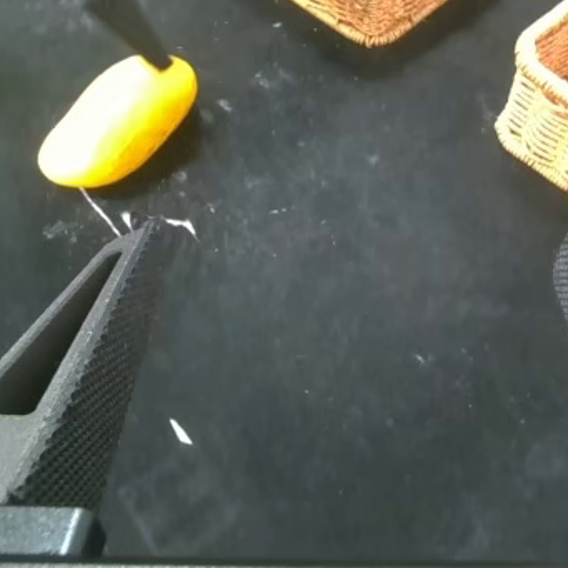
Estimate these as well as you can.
In this image, is the yellow lemon-like fruit seen at 130,109 narrower than 0.04m? Yes or no? no
How long is the yellow lemon-like fruit seen at 130,109 physically? Report lengths in m. Best guess, 0.110m.
How far from the camera would you say the yellow lemon-like fruit seen at 130,109 is? Report lengths in m. Maybe 0.353m.
